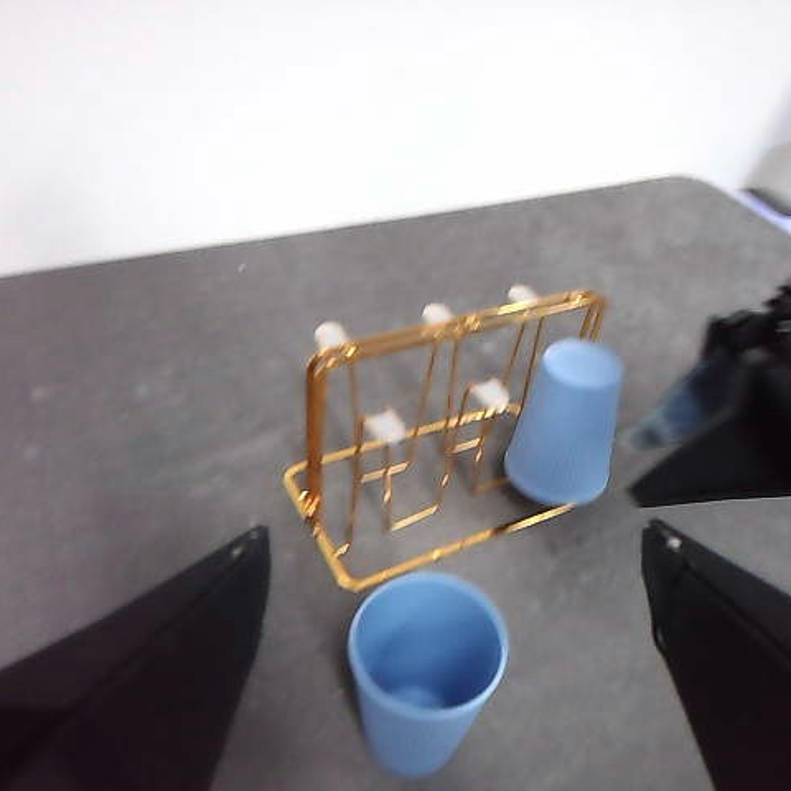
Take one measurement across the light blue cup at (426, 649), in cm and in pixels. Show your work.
Actual span ≈ 10.5 cm
Edge pixels: (368, 739), (469, 583)
Apparent span = sqrt((469 - 368)^2 + (739 - 583)^2) = 186 px
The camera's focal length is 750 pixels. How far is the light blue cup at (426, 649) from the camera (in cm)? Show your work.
Depth = focal length * actual span / apparent span = 750 * 10.5 / 186 = 42.3 cm
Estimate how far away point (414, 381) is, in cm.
71.7
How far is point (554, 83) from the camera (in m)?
0.94
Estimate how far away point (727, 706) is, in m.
0.10
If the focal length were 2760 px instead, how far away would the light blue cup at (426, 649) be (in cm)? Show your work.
Depth = focal length * actual span / apparent span = 2760 * 10.5 / 186 = 155.8 cm
